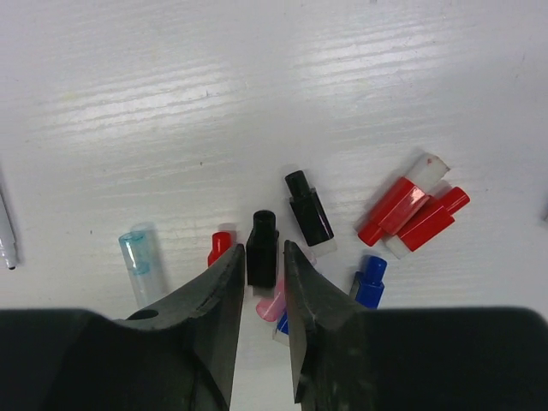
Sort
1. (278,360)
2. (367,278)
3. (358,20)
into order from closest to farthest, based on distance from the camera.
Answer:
(358,20) < (367,278) < (278,360)

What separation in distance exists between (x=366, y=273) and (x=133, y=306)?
123 mm

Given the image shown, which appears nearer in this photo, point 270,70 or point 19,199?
point 270,70

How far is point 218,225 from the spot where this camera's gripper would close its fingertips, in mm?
29

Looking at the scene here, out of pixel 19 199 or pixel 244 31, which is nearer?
pixel 244 31

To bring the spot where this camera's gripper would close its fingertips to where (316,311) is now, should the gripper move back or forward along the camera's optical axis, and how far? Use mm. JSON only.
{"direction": "back", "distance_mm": 74}

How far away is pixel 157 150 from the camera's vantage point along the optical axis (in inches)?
6.11

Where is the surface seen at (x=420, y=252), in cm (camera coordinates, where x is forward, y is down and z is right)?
(16.4, 2.2, 7.0)

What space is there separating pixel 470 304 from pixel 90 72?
212 mm

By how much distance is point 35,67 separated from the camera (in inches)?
5.78

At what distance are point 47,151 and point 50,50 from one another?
45 mm

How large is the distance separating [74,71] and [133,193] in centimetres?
5.9

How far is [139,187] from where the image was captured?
161 mm

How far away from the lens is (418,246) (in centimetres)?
15.1

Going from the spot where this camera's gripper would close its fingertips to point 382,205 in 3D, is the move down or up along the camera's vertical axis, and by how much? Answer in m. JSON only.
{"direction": "up", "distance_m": 0.020}

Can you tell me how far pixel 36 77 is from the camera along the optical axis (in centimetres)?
14.8

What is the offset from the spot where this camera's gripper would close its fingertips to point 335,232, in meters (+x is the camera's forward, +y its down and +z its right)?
(0.014, -0.007, 0.034)

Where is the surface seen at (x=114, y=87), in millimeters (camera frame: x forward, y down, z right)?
(148, -53, -71)

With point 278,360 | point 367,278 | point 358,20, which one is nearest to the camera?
point 358,20

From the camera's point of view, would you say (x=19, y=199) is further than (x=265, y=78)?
Yes

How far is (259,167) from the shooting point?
0.156m

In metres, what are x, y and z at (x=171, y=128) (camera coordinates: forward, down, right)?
(0.152, -0.036, -0.047)

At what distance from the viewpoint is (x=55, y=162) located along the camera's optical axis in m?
0.159

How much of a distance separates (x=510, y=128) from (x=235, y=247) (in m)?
0.130

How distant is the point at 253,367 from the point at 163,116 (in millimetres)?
140

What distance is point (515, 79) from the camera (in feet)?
0.460

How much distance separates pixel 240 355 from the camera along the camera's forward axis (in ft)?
0.608
